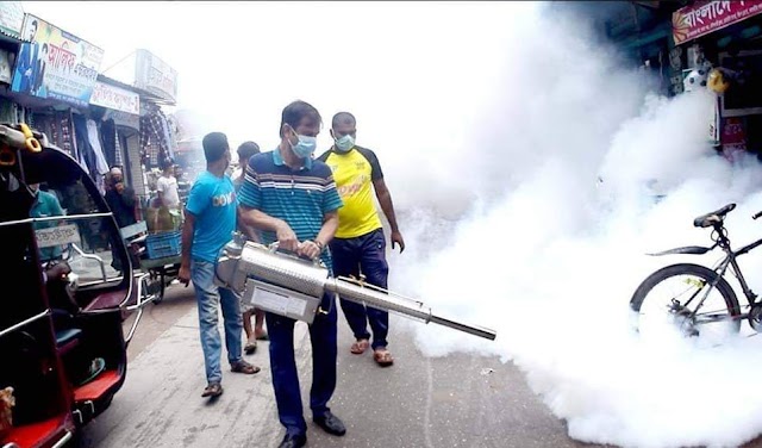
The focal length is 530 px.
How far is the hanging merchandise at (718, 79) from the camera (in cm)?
639.8
